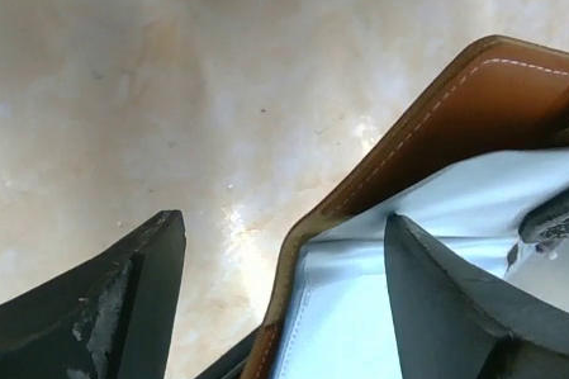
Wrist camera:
[INFO] viewer distance to the brown cover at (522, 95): 12 cm
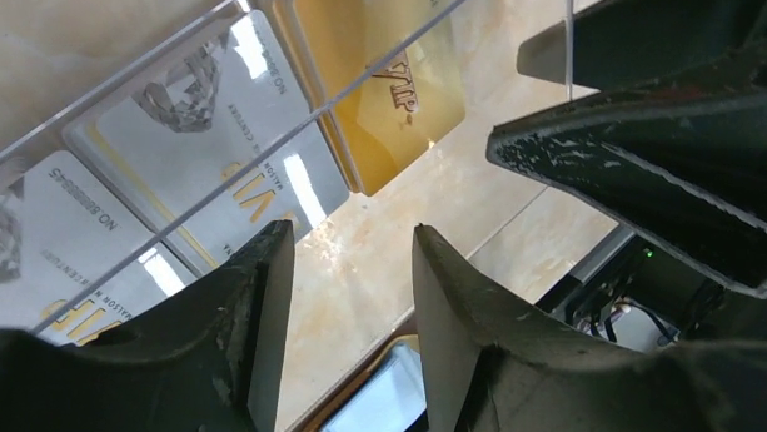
[INFO] viewer distance to the gold card: 16 cm
